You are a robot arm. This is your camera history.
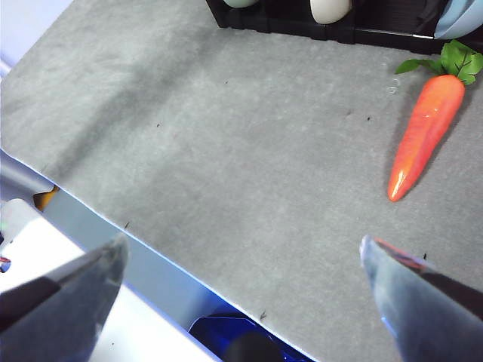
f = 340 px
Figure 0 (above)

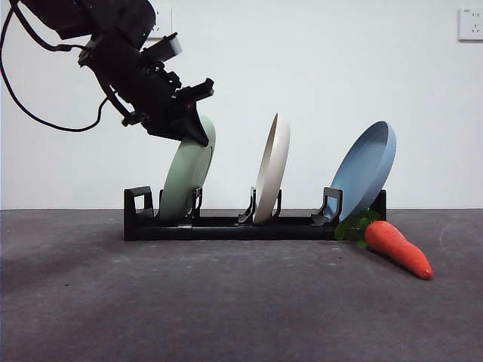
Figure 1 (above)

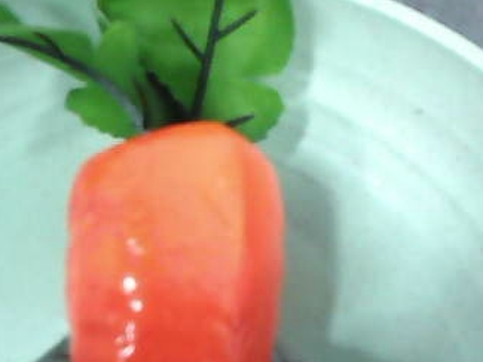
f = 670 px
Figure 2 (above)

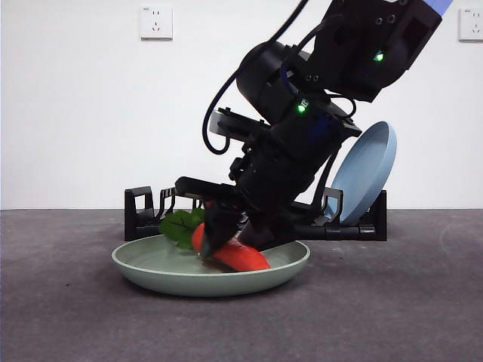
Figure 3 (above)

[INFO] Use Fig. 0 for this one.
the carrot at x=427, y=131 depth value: 33 centimetres.
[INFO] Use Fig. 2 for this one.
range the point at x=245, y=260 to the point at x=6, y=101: 10 centimetres.
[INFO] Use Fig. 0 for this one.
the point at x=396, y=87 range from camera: 40 centimetres.
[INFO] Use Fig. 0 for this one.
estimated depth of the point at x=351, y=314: 31 centimetres.
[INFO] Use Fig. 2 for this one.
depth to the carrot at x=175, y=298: 10 centimetres.
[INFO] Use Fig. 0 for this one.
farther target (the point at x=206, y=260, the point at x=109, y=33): The point at x=109, y=33.
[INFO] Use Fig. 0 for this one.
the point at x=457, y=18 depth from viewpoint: 34 centimetres.
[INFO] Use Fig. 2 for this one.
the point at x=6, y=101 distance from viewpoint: 17 centimetres.
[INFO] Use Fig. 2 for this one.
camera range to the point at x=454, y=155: 14 centimetres.
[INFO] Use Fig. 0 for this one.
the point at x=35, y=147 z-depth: 59 centimetres.
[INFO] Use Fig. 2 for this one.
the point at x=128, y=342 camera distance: 10 centimetres.
